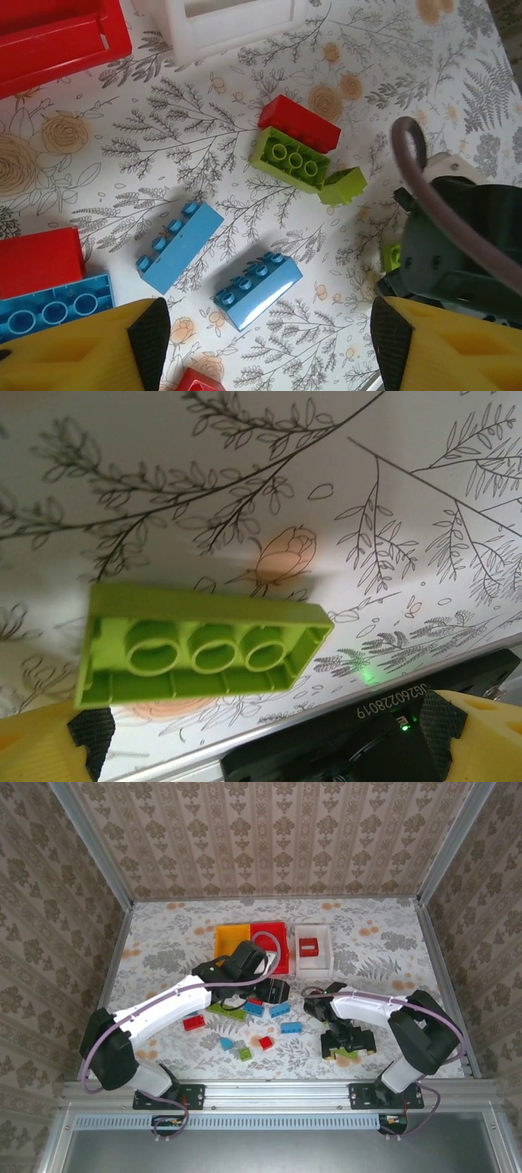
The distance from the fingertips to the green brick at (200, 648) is 2.9 centimeters.
